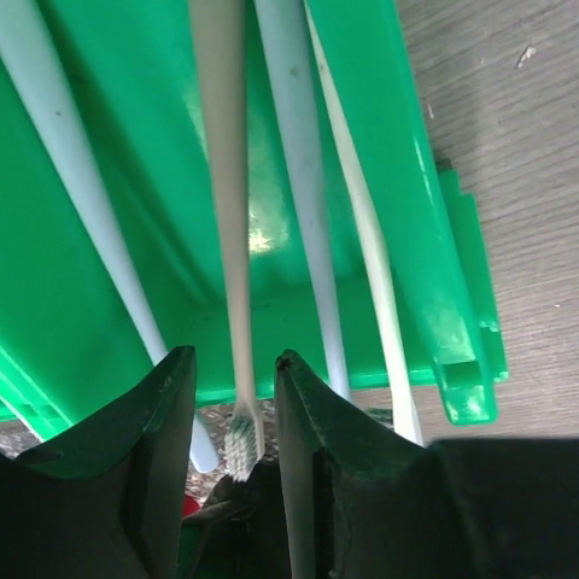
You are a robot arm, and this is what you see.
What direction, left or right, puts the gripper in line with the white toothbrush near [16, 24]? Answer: Left
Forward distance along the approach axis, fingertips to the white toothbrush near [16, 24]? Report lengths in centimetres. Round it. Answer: 6 cm
